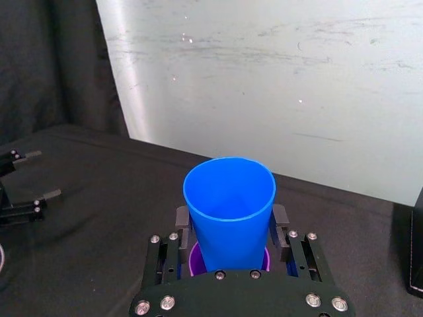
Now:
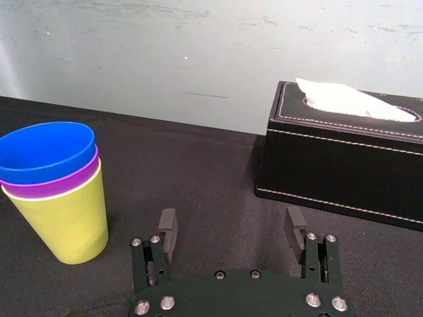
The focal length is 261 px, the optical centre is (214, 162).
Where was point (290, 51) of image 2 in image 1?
out of view
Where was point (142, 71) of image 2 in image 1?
[254, 112]
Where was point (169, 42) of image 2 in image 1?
[284, 86]
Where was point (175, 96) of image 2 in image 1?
[285, 136]
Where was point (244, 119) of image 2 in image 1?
[361, 164]
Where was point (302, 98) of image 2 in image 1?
out of view
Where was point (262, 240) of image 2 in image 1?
out of view
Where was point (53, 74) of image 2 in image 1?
[174, 112]
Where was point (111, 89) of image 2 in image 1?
[222, 126]
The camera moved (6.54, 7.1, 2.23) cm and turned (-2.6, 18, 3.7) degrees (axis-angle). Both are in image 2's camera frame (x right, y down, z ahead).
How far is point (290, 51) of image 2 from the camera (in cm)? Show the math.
Match in image 1: out of view, so can't triangulate
Estimated depth: about 56.7 cm
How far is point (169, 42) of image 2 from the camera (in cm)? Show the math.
Match in image 1: (284, 86)
Lens distortion: small
With the camera's turn undone = (284, 86) rotated by (2.6, -18, -3.7) degrees = (196, 74)
Disparity in y = 74 - 42 = 32 px
Pixels from centre = 74 - 162 = -88 px
Depth = (focal length * move down - pixels from centre * move ahead) / disparity = (261 * 7.1 - (-88) * 2.23) / 32 = (1853.1 - (-196.24)) / 32 = 2049.34 / 32 = 64.0 cm
